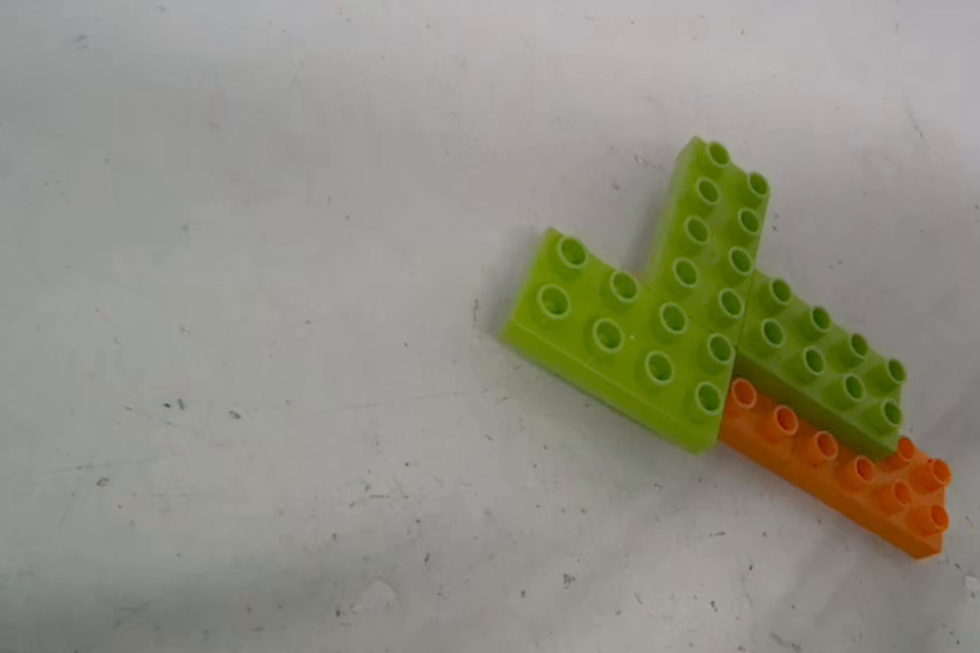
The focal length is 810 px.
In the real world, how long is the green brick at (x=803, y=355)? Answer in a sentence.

The estimate for the length of the green brick at (x=803, y=355) is 2.4 inches.

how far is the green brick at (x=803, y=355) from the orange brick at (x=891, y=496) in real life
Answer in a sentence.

The green brick at (x=803, y=355) lies at a distance from the orange brick at (x=891, y=496) of about 2.0 inches.

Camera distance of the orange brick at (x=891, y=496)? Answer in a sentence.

The distance between the lens and the orange brick at (x=891, y=496) is 10.0 inches.

